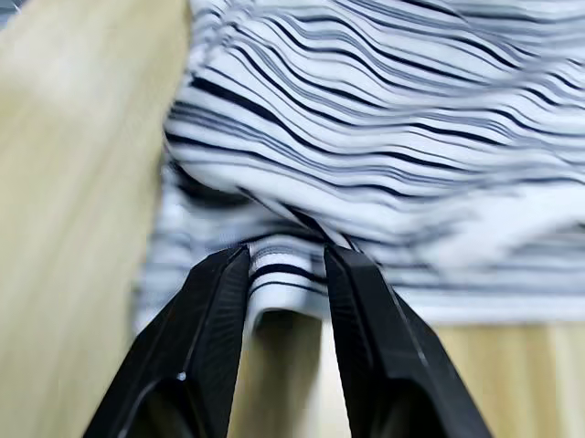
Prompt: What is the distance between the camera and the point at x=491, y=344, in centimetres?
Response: 11.1 centimetres

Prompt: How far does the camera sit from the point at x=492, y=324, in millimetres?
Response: 113 millimetres

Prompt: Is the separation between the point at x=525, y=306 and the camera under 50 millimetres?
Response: no

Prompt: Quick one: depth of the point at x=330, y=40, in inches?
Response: 5.9 inches

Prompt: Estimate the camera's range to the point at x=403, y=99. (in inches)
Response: 5.8 inches

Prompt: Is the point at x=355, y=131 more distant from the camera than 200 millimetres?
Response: no

